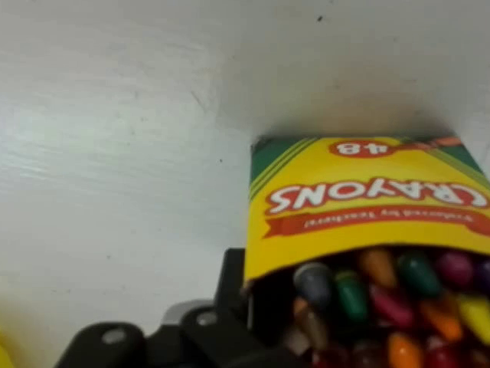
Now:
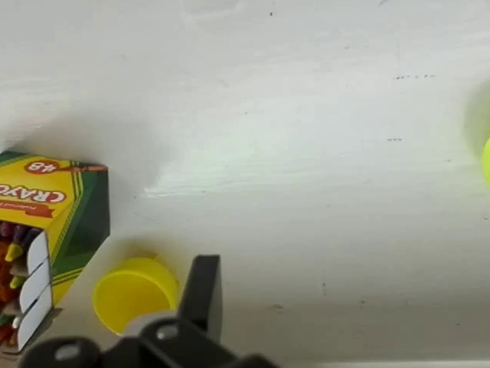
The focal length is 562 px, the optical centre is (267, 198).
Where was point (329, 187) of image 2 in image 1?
hidden
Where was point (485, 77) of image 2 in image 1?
out of view
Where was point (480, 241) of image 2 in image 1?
out of view
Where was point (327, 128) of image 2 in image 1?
hidden
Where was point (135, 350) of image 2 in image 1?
on the gripper
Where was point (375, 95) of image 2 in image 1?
hidden
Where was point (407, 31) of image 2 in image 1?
out of view
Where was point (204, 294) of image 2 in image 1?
on the gripper
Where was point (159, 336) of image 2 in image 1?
on the gripper
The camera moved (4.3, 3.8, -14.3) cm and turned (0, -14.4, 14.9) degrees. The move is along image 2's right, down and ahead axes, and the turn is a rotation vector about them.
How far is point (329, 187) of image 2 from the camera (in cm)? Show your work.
In image 1: hidden, so can't triangulate
Estimated depth ≈ 36.5 cm
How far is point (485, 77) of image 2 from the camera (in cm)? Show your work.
In image 1: out of view, so can't triangulate
Estimated depth ≈ 31.6 cm
